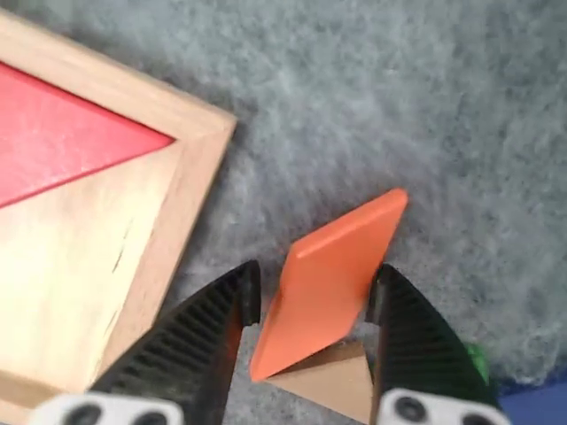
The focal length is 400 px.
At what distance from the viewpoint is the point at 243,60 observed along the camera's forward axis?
10.5 centimetres

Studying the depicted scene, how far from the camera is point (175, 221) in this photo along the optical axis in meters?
0.109

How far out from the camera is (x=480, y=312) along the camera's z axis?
5.21 inches

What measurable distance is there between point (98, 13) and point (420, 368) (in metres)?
0.111

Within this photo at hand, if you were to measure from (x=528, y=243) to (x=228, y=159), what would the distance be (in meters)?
0.094

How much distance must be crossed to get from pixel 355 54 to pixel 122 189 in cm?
7.3

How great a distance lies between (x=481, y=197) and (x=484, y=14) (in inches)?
1.95

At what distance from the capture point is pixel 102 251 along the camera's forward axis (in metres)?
0.121

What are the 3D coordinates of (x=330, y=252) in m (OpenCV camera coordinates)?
(0.014, 0.012, 0.111)

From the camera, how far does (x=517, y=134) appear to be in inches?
4.43

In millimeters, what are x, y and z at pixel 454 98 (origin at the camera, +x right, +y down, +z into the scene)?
(47, -30, 109)

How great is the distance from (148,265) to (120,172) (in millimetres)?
27

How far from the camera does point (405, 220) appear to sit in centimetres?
12.1

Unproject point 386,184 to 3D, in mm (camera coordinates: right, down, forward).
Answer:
(31, -7, 117)

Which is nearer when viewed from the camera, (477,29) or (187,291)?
(477,29)

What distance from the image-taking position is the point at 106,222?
0.117 m

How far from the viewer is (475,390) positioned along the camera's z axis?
79 millimetres

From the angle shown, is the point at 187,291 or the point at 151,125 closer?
the point at 151,125

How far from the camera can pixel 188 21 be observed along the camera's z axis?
0.332 feet

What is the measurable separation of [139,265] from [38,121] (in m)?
0.045
